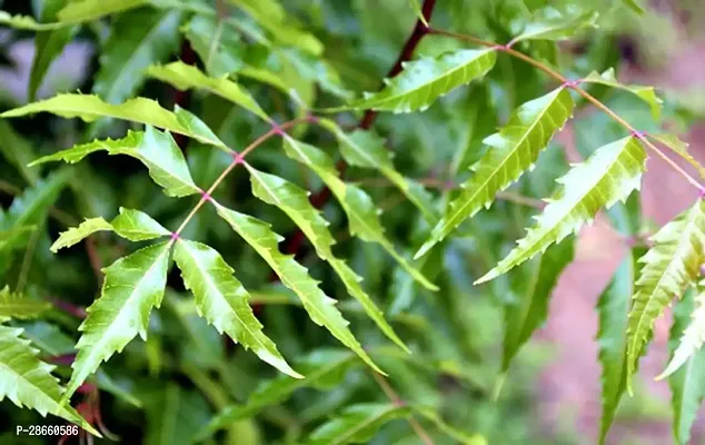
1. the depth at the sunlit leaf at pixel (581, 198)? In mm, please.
276 millimeters
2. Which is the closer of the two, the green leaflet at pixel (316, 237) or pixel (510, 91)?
The green leaflet at pixel (316, 237)
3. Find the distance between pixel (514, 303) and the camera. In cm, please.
37.0 centimeters
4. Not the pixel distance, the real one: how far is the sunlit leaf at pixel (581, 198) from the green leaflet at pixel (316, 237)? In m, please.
0.072 meters
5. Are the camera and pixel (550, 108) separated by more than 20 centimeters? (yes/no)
Yes
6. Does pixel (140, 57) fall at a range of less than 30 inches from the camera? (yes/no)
Yes
